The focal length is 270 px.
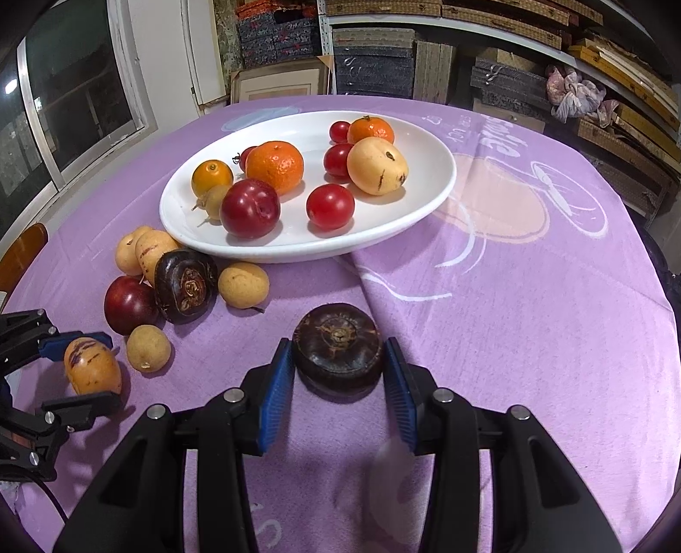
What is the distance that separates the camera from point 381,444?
0.327ft

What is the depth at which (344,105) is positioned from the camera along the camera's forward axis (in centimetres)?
44.8

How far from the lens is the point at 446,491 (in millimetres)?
41

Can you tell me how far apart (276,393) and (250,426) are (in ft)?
0.069

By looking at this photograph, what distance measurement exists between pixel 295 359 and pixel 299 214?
11.6 centimetres

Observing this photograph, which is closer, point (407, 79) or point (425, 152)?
point (425, 152)

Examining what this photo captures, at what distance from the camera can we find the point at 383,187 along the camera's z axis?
18.4cm

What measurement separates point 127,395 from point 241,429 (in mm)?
119

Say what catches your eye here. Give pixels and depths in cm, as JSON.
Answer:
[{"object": "dark brown round fruit", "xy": [339, 346], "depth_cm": 10.9}]

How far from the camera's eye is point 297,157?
0.632ft

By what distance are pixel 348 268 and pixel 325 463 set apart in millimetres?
114

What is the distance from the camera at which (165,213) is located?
0.166 meters

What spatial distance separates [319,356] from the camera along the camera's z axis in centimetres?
10.6

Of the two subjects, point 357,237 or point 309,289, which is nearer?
point 357,237

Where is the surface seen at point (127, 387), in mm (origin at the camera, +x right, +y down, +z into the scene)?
(-135, 70, 117)

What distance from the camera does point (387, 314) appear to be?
0.133m

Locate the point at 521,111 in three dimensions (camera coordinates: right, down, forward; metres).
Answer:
(0.791, -0.725, 0.785)

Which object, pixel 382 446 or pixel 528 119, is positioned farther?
pixel 528 119
